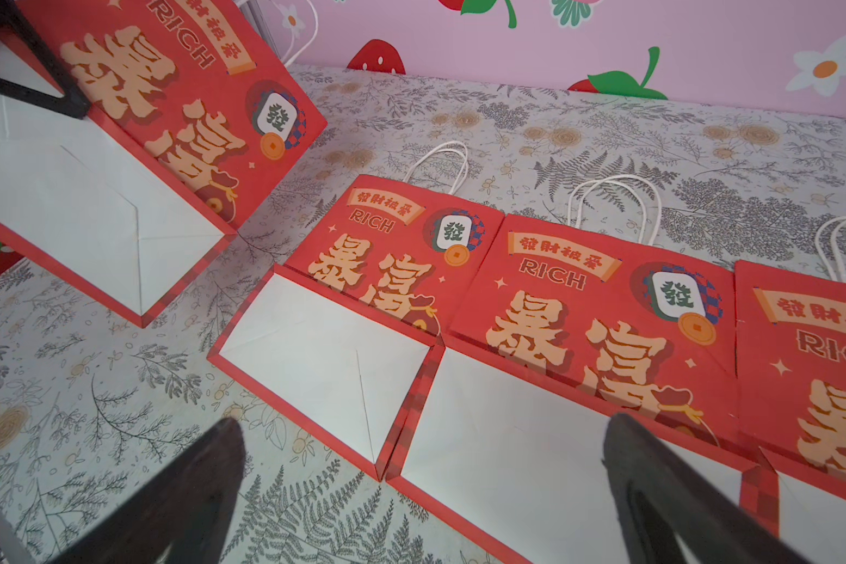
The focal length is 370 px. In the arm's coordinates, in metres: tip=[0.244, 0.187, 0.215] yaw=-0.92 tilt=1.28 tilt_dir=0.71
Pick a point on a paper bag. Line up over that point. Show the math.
Paper bag: pixel (611, 313)
Going straight down, the gripper lands at: (477, 560)
Gap right in the picture ≈ 0.130 m
Gap up in the picture ≈ 0.150 m
Picture right, in the arm's axes = (cos(yaw), sin(yaw)) = (cos(-0.92), sin(-0.92)) = (0.606, -0.796)
Picture up, in the arm's axes = (-sin(yaw), cos(yaw)) = (0.796, 0.606)
Move = gap right × picture right + gap up × picture up = 0.130 × (0.606, -0.796) + 0.150 × (0.796, 0.606) = (0.198, -0.013) m
New position = tip + move = (0.244, 0.187) + (0.198, -0.013) = (0.442, 0.174) m
Length of the move = √(0.198² + (-0.013)²) = 0.198 m
Lined up before moving (within 0.02 m)? 0.198 ≥ 0.02, so no
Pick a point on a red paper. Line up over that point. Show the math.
Red paper: pixel (843, 369)
Going straight down, the gripper lands at: (477, 560)
Gap right in the picture ≈ 0.272 m
Gap up in the picture ≈ 0.095 m
Picture right, in the arm's axes = (cos(yaw), sin(yaw)) = (cos(-0.92), sin(-0.92)) = (0.606, -0.796)
Picture up, in the arm's axes = (-sin(yaw), cos(yaw)) = (0.796, 0.606)
Move = gap right × picture right + gap up × picture up = 0.272 × (0.606, -0.796) + 0.095 × (0.796, 0.606) = (0.240, -0.159) m
New position = tip + move = (0.244, 0.187) + (0.240, -0.159) = (0.484, 0.028) m
Length of the move = √(0.240² + (-0.159)²) = 0.288 m
Lined up before moving (within 0.02 m)? 0.288 ≥ 0.02, so no
